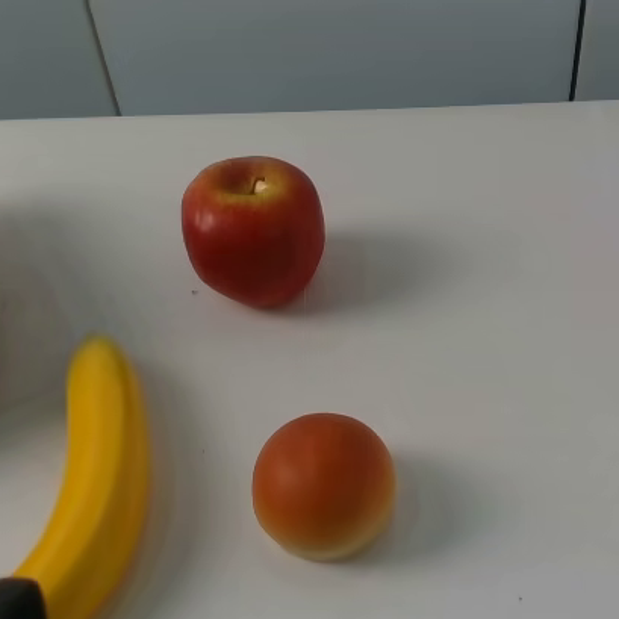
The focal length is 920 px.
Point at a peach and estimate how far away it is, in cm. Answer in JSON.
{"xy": [324, 485], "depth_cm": 39.6}
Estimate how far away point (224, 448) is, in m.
0.474
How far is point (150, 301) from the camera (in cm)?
54.3
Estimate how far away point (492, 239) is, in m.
0.569
